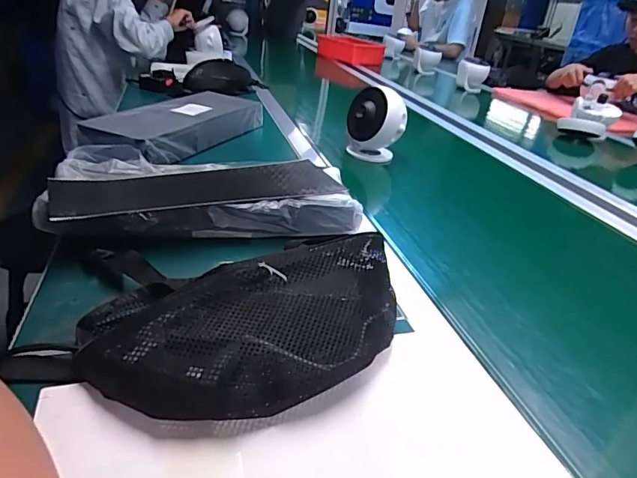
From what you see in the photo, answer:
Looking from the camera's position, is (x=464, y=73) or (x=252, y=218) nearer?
(x=252, y=218)

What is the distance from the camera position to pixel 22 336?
0.371 meters

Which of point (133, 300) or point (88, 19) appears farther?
point (88, 19)

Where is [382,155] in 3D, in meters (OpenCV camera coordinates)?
(0.131, -0.171, 0.918)

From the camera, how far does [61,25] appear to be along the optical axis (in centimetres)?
131.1

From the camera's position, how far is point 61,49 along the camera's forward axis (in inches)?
54.62

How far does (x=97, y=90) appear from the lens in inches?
55.77

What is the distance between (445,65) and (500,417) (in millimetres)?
2241

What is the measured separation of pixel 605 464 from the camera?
331 mm

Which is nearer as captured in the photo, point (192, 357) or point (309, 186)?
point (192, 357)

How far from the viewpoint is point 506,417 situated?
0.347m

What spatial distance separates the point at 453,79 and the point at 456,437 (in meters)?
2.058

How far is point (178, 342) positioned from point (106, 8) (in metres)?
1.300

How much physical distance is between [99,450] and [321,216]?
336 mm

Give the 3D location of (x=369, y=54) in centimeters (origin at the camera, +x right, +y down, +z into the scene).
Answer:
(23.6, -86.3, 209.6)

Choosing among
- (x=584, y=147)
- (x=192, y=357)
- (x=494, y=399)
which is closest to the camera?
(x=192, y=357)

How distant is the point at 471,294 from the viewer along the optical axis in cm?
49.8

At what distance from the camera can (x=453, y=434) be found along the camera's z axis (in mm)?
333

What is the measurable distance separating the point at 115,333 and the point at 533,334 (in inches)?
15.29

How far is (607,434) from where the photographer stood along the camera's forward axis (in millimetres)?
355

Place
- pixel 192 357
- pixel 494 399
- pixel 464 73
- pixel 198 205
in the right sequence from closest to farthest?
pixel 192 357 → pixel 494 399 → pixel 198 205 → pixel 464 73

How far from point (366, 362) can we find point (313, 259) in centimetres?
9.8

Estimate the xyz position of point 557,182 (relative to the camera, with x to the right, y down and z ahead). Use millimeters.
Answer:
(480, -114, 900)
